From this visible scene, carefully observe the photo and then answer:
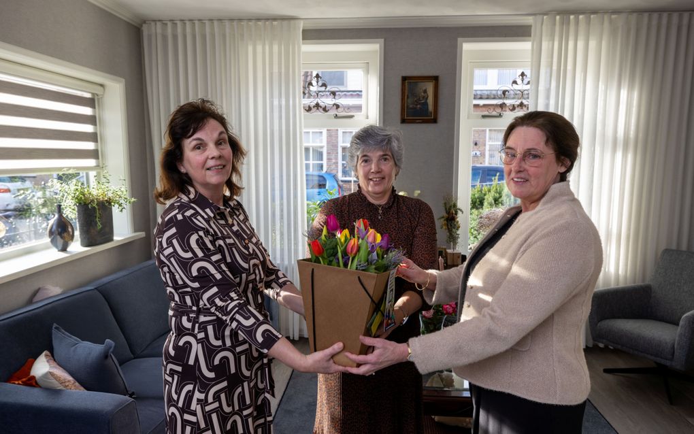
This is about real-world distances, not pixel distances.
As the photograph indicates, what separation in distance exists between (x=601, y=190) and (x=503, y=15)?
5.27 ft

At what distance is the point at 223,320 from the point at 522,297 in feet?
2.79

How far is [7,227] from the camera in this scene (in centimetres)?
268

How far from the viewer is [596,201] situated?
146 inches

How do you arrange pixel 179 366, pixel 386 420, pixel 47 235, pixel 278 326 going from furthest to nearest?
pixel 278 326 > pixel 47 235 > pixel 386 420 > pixel 179 366

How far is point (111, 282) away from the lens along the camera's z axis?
115 inches

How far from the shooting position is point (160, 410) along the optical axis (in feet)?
7.37

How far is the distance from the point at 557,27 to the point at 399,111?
4.46ft

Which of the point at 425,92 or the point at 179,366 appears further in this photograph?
the point at 425,92

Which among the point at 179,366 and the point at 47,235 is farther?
the point at 47,235

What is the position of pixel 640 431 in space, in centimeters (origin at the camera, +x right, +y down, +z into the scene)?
(172, 126, 269)

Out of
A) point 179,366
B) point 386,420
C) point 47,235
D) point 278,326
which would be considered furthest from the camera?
point 278,326

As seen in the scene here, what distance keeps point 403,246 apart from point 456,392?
1.03 meters

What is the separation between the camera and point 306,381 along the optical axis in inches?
130

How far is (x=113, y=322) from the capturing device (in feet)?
8.96

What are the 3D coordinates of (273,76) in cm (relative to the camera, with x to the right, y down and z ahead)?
(-60, -116, 378)

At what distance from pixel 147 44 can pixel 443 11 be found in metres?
2.39

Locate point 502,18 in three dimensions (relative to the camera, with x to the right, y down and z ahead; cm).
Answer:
(123, -157, 361)

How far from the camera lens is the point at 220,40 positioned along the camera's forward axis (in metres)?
3.73

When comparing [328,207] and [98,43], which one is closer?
[328,207]

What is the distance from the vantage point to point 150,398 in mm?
2361

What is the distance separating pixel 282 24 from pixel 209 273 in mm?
2948

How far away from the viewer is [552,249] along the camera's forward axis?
3.83ft
